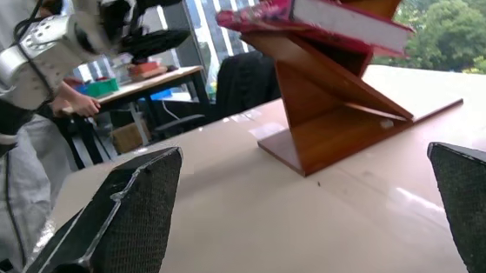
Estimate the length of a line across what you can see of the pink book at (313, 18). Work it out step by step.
Real span ≈ 19.2 cm
Edge pixels: (248, 7), (411, 35)
Span in the image = √((411 − 248)² + (35 − 7)²) = 165 px
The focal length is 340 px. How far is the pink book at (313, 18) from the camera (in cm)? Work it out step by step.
Distance = focal length × real span ÷ span in the image = 340 × 19.2 ÷ 165 = 39.6 cm
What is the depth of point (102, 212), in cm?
6.6
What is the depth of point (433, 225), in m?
0.301
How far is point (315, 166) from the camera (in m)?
0.450
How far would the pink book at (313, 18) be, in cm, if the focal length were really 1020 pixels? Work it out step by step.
Distance = focal length × real span ÷ span in the image = 1020 × 19.2 ÷ 165 = 118.7 cm
